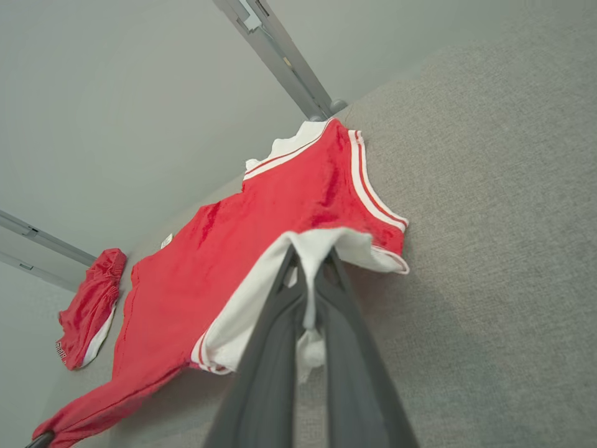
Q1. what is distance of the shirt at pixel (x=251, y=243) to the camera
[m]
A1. 0.358 m

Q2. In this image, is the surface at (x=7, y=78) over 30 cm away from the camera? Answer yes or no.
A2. yes

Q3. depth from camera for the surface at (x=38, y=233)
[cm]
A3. 106.5 cm

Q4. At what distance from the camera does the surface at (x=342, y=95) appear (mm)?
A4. 733 mm

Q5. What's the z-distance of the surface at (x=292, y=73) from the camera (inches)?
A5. 27.2 in

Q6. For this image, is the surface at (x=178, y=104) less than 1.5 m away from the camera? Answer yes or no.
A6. yes

